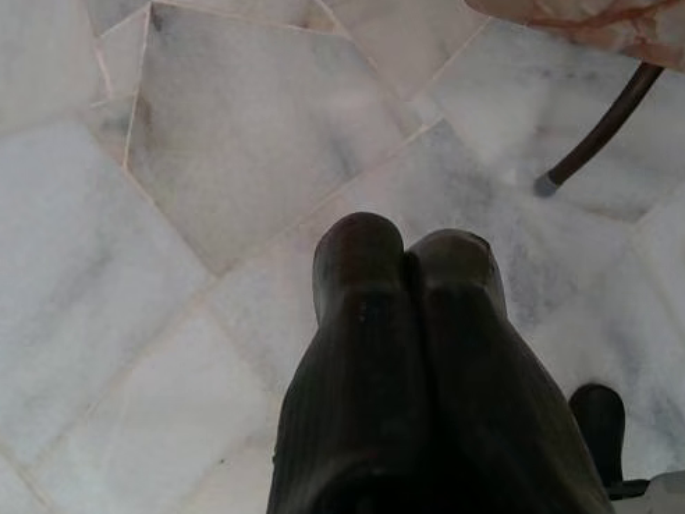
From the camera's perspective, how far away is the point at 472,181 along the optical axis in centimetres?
67.0

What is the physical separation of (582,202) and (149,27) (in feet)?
1.84

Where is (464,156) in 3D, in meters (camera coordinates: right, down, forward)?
(0.143, -0.120, 0.673)

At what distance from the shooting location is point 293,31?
680 millimetres

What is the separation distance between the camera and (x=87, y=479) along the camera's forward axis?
629 millimetres

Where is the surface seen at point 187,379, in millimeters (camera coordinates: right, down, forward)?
(-174, 136, 640)

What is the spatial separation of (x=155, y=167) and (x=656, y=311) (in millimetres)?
614

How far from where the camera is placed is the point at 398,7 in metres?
0.69

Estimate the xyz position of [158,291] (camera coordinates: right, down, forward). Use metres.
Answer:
(-0.210, 0.039, 0.647)

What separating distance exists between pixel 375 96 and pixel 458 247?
0.62m

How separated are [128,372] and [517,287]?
1.477ft

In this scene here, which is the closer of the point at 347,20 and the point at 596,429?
the point at 596,429

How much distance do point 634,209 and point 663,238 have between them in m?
0.05

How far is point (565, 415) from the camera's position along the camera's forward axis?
0.07 m

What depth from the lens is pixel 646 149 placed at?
685 millimetres

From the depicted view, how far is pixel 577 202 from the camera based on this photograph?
26.53 inches

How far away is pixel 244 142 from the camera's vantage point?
666 millimetres

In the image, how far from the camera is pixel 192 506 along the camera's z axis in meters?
0.63

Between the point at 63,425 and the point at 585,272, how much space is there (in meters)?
0.61
